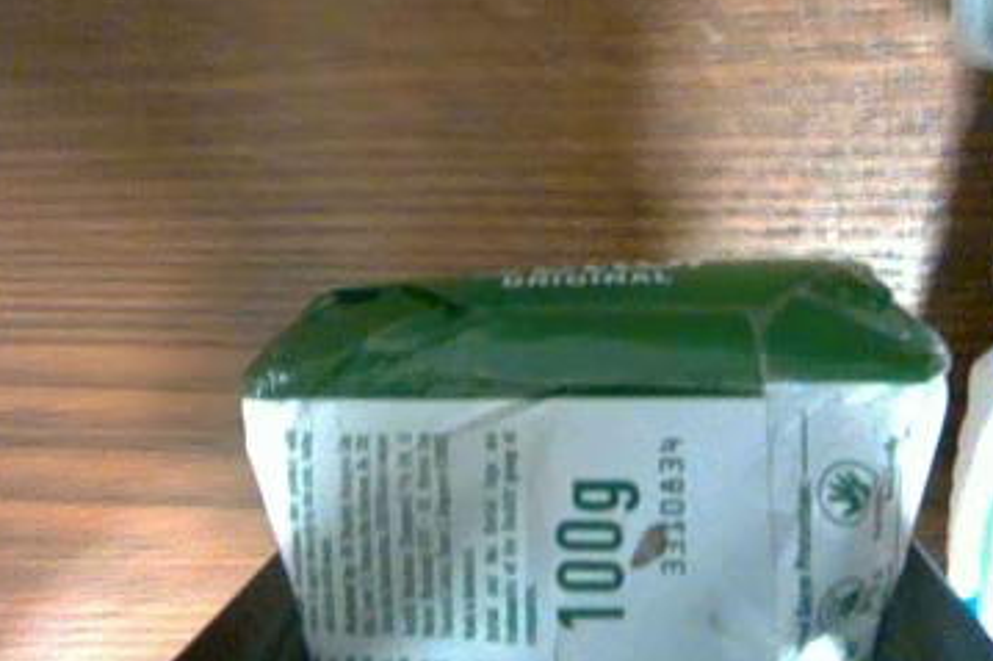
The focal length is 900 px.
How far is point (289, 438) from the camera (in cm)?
6.5
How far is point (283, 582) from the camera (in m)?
0.071
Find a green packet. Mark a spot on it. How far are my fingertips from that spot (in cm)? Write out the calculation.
Where the fingertips would meet: pixel (535, 558), depth ≈ 9.5 cm
Green packet: pixel (590, 457), depth ≈ 6.3 cm
Forward = object depth - fingertip depth = 6.3 - 9.5 = -3.2 cm
Right of the fingertips ≈ 0.4 cm
Down from the fingertips ≈ -1.9 cm
Total distance = sqrt(forward^2 + right^2 + down^2) = sqrt((-3.2)^2 + 0.4^2 + (-1.9)^2) = 3.7 cm
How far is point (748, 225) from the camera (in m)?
0.119
